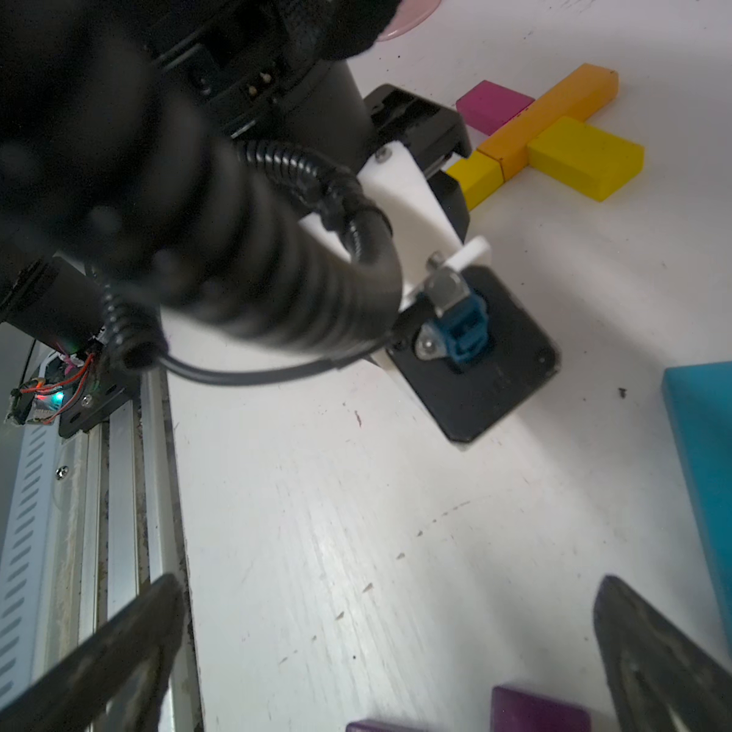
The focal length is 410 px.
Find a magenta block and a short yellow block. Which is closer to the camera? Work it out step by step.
Magenta block: pixel (512, 707), depth ≈ 13.5 cm
Short yellow block: pixel (589, 158), depth ≈ 23.2 cm
Comparison: 13.5 < 23.2
Closer: magenta block
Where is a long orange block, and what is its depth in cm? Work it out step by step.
Pixel: (581, 95)
Endpoints: (496, 160), (612, 70)
Size in pixels = sqrt((612 - 496)^2 + (160 - 70)^2) = 147 px
Physical size ≈ 9.1 cm
Depth = focal length * physical size / size in pixels = 410 * 9.1 / 147 = 25.4 cm
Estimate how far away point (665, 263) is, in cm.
19.6
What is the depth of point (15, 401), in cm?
38.4
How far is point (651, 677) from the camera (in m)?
0.07
